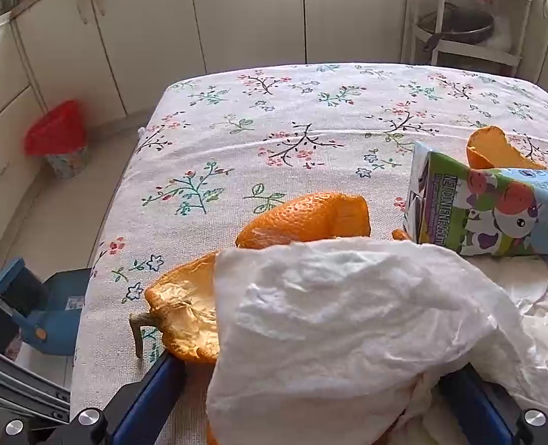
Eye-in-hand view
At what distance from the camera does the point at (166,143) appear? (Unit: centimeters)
22 cm
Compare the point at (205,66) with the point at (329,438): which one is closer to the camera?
the point at (329,438)
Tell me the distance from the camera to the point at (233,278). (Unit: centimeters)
6 cm
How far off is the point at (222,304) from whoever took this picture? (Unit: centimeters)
6 cm
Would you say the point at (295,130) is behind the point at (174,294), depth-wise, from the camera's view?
yes
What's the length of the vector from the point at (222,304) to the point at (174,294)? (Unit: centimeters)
6 cm
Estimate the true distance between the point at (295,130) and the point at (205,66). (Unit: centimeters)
103 cm
